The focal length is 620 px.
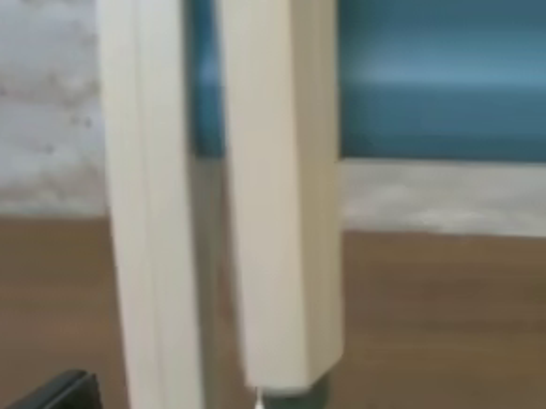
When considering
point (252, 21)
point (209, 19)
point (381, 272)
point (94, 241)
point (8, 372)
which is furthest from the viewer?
point (94, 241)

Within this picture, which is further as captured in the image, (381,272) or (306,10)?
(381,272)

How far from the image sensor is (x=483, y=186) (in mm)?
455

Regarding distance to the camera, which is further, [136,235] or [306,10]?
[136,235]

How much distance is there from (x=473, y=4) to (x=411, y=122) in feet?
0.099

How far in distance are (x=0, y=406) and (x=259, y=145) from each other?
310 millimetres

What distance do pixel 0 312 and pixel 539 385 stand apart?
35.1 cm

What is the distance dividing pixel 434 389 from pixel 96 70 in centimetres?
32.9

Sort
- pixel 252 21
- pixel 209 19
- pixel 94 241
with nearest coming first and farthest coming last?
pixel 252 21
pixel 209 19
pixel 94 241

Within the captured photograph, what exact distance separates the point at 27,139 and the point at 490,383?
39.4 cm

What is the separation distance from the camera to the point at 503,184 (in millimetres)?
451

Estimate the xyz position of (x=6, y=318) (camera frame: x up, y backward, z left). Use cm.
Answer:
(-7.6, -43.3, 17.6)

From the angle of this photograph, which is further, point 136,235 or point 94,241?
point 94,241

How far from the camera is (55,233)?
0.522 metres

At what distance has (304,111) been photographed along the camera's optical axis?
0.413 feet

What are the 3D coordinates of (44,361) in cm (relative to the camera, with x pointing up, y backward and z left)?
(-9.5, -39.4, 13.8)

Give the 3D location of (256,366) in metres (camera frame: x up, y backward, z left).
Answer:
(-0.033, -0.127, 0.003)

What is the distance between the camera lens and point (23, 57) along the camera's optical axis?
48.1cm

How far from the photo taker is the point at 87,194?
0.526m

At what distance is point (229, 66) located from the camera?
0.410 feet

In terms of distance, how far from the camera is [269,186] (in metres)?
0.126

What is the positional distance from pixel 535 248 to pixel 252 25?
1.284ft

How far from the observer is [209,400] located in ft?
0.593
